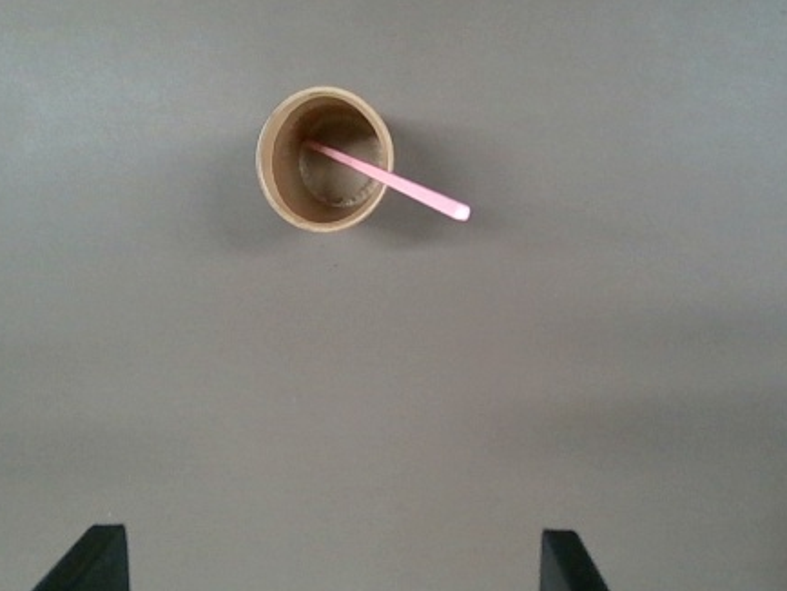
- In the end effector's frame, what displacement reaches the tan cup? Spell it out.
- left two centimetres, up nine centimetres and forward thirty-eight centimetres
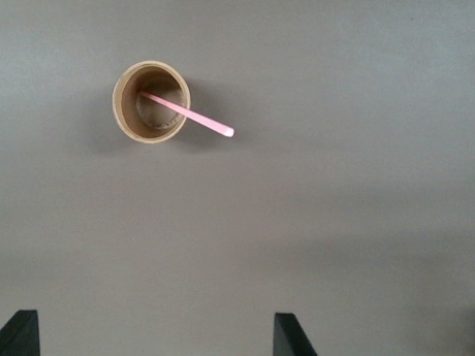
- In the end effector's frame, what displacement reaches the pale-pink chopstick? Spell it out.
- right four centimetres, up eight centimetres and forward twenty-one centimetres
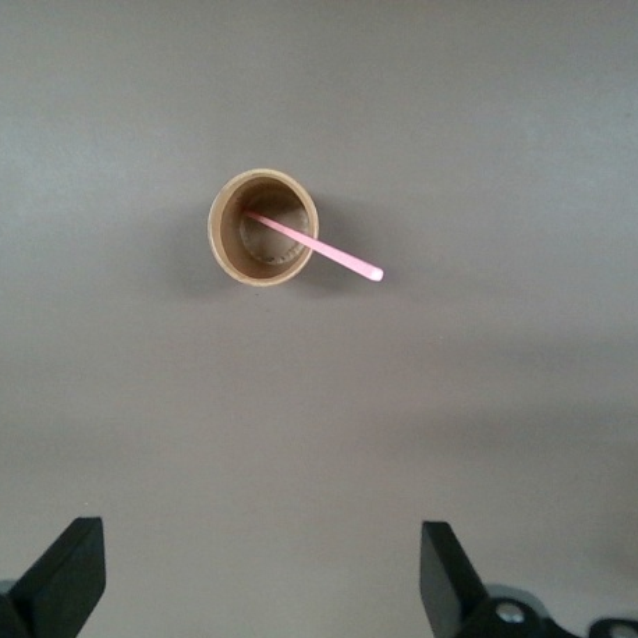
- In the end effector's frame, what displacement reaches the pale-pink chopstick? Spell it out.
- right five centimetres, up eight centimetres and forward twenty centimetres
